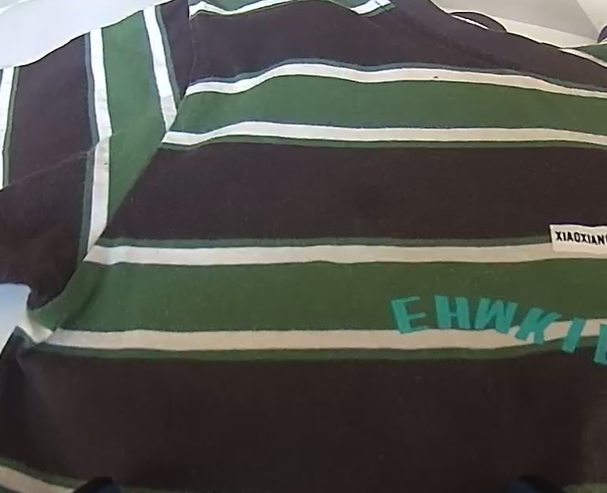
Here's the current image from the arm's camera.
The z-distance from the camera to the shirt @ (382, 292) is 178 millimetres.
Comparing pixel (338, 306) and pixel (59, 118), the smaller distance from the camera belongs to pixel (338, 306).
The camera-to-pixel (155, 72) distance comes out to 247 millimetres.
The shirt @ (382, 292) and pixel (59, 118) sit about 161 millimetres from each other.
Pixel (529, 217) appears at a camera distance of 193 millimetres.
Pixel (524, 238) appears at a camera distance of 188 millimetres.
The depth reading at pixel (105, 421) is 155 millimetres.
